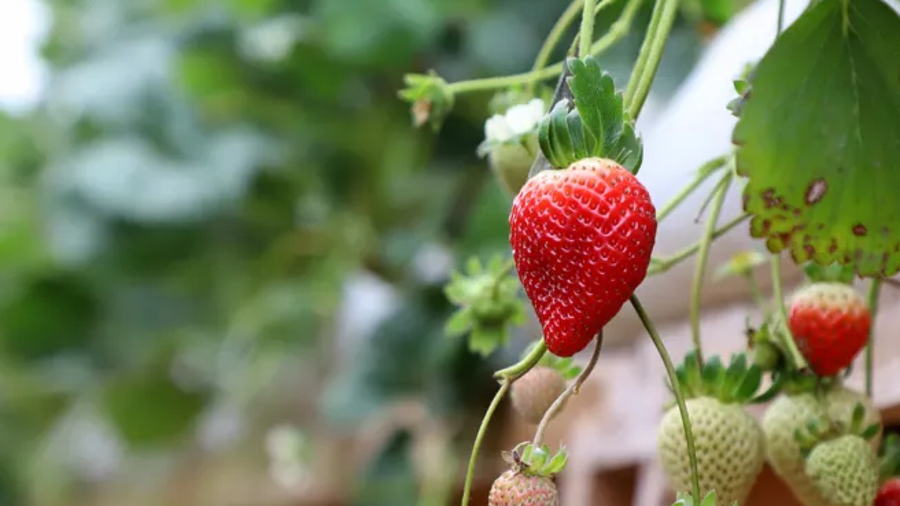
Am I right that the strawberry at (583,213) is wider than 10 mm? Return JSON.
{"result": true}

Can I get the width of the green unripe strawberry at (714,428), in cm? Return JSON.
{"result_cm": 2.2}

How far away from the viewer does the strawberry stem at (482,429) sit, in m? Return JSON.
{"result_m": 0.443}

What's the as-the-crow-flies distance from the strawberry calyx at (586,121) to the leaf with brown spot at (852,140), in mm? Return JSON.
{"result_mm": 63}

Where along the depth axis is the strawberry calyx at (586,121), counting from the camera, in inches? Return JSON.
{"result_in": 17.6}

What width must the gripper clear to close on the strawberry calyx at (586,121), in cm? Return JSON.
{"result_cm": 1.9}

